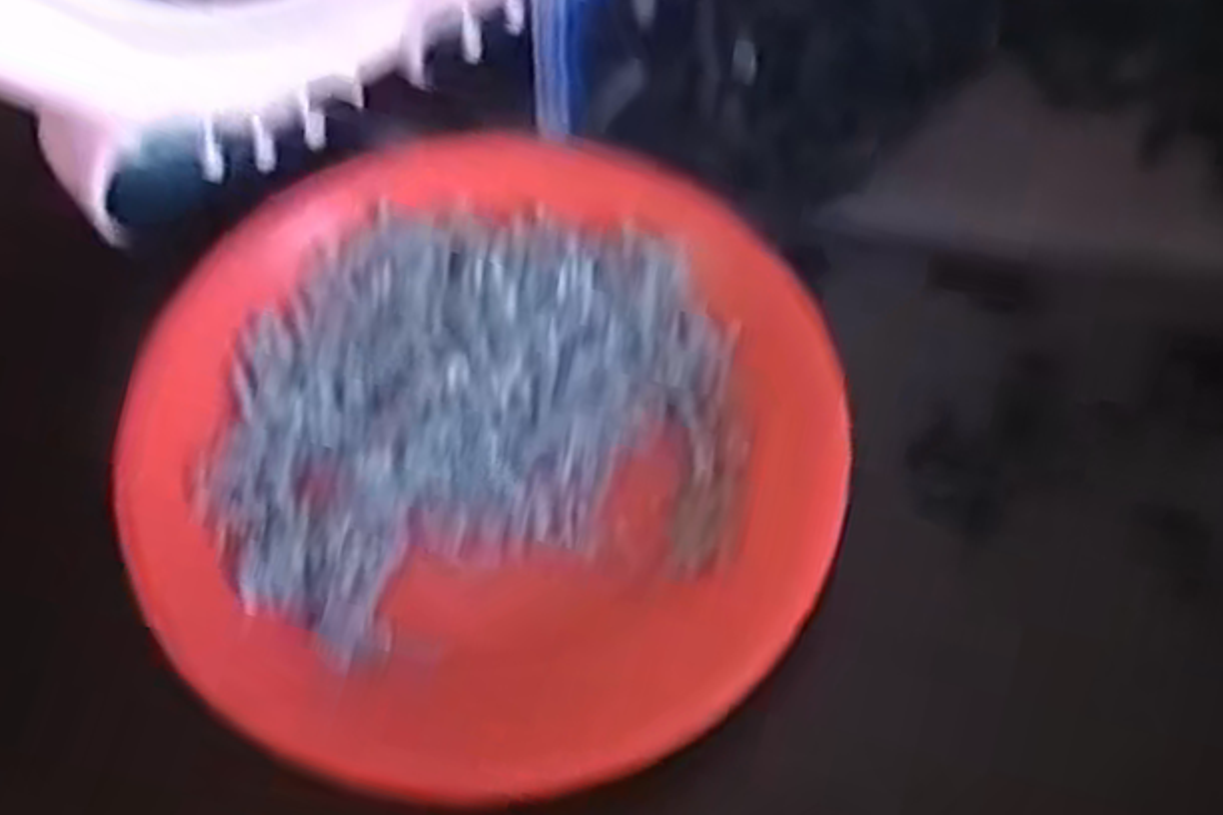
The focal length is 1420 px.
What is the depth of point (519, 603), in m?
0.393
